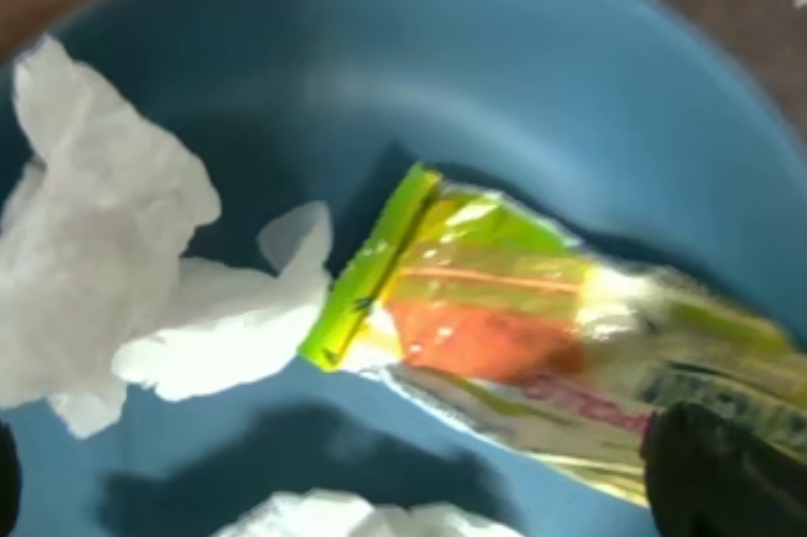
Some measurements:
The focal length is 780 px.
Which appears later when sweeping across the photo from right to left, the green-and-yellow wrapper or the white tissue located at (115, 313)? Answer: The white tissue.
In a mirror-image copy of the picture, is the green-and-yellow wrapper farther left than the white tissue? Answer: Yes.
